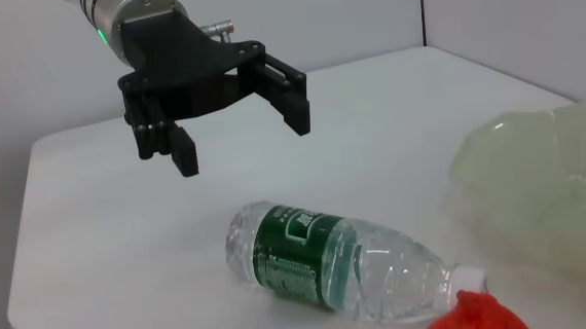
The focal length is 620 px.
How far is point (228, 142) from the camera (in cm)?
72.8
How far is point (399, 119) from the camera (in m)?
0.717
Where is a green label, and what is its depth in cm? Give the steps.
Location: (292, 235)
Edges: (286, 295), (301, 209)
Size in pixels = sqrt((301 - 286)**2 + (295 - 209)**2) = 87 px
True size ~ 5.8 cm
Distance = focal length * true size / size in pixels = 620 * 5.8 / 87 = 41.3 cm
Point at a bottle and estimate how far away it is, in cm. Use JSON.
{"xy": [356, 267], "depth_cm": 39.6}
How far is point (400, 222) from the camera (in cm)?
51.8
